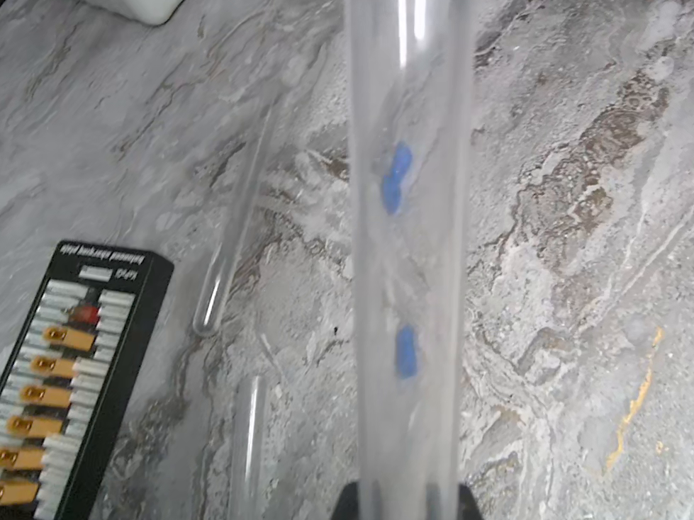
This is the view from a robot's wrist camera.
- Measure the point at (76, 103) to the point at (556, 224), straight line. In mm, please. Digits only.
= 349
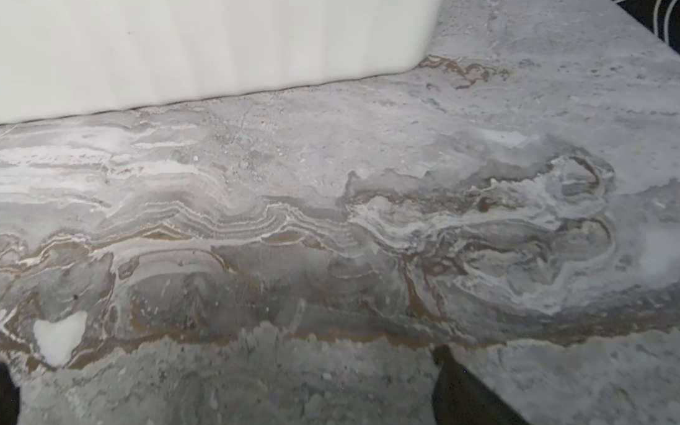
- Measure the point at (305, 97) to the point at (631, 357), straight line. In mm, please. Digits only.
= 147
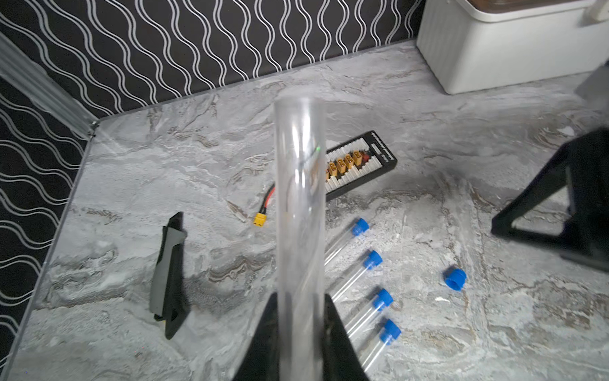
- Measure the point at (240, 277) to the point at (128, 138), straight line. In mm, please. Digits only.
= 366
